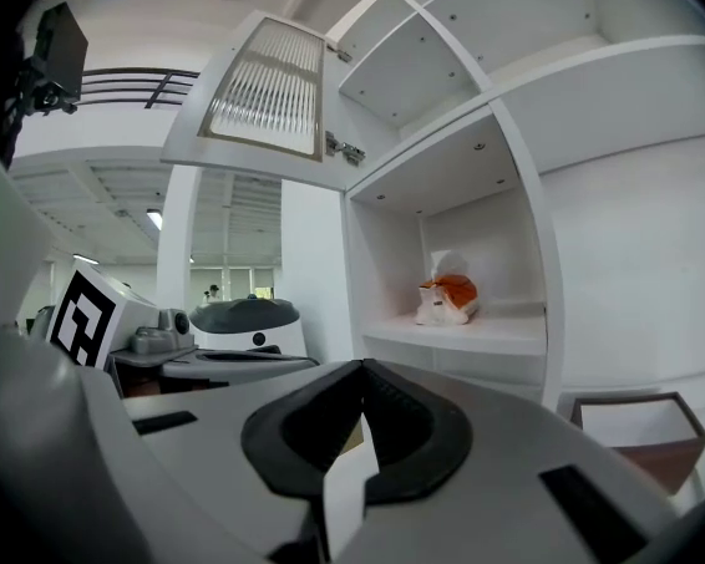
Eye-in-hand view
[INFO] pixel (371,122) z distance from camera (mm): 404
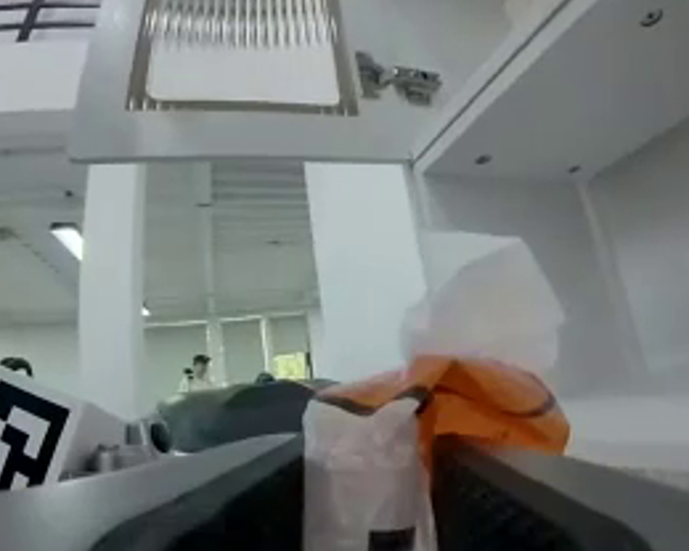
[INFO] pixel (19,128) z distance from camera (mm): 1635
